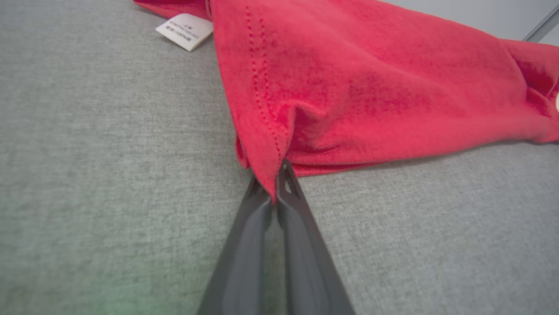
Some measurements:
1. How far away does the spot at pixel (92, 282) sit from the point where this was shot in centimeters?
6.6
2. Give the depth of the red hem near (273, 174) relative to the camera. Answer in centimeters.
8.4
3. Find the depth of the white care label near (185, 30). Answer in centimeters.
14.0
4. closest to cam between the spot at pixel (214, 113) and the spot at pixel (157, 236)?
spot at pixel (157, 236)
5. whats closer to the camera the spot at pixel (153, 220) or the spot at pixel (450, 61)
spot at pixel (153, 220)
